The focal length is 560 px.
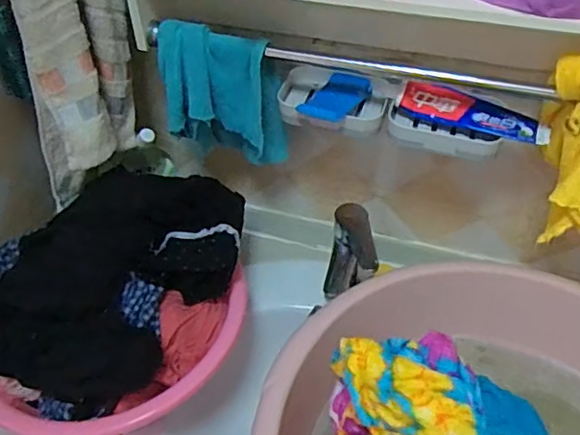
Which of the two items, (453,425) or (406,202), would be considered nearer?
(453,425)

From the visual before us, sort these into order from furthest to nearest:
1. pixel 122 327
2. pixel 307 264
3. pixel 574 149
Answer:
pixel 307 264, pixel 122 327, pixel 574 149

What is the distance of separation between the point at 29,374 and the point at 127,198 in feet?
0.725

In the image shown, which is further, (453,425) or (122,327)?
(122,327)

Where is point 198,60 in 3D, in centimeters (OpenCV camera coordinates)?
(-10.8, -18.5, 65.3)

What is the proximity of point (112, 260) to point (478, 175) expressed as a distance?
1.656ft

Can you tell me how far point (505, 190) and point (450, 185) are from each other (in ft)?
0.243

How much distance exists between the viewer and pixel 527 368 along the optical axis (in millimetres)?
679

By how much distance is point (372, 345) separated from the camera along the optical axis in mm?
403

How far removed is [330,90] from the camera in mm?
675

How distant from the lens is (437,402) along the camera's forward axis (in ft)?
1.241

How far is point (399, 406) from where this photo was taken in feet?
1.254

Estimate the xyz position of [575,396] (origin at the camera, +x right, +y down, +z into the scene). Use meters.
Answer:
(0.324, 0.201, 0.651)

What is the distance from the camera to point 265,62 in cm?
65.5

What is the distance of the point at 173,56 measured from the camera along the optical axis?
2.138 feet

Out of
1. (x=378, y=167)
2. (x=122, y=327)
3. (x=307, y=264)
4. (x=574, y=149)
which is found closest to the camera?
(x=574, y=149)

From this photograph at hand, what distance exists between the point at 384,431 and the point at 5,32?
565 mm

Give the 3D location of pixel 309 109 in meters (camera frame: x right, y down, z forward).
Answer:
(0.022, -0.123, 0.638)

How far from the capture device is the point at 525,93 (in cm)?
62.8

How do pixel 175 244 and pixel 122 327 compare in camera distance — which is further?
pixel 175 244

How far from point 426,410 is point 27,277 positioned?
1.453 feet

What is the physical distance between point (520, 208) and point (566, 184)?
0.755 feet

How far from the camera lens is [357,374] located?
15.63 inches
